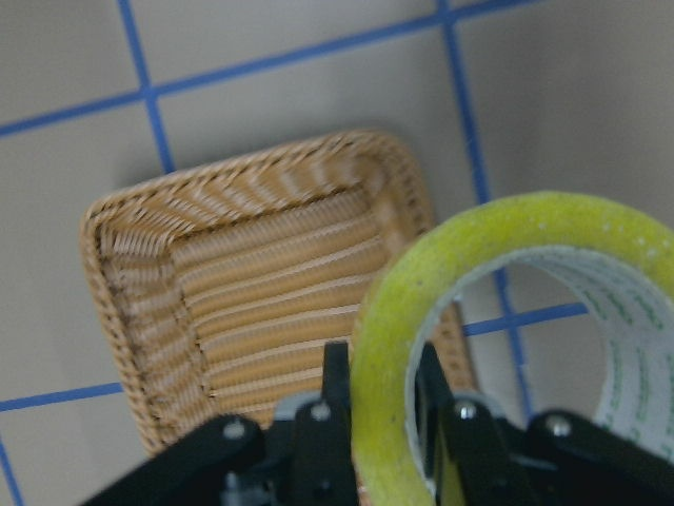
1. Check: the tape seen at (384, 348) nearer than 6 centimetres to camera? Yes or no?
no
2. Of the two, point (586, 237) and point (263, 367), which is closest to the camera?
point (586, 237)
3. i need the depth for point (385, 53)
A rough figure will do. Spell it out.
thirty-seven centimetres
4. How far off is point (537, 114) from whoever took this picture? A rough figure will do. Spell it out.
thirty-seven centimetres
